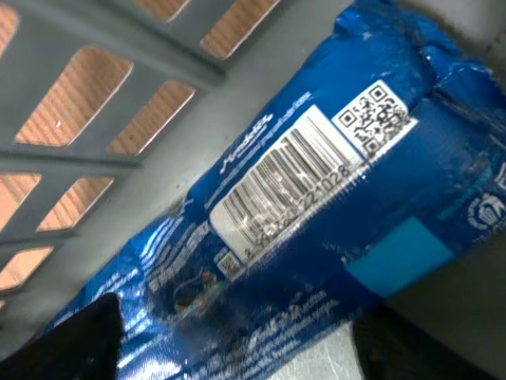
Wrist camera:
Q: Would taping a card over the right half of the image leave the QR code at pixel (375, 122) mostly uncovered?
A: No
Q: Where, left or right, would the QR code be in a left-right mirrored copy of the picture?
A: Left
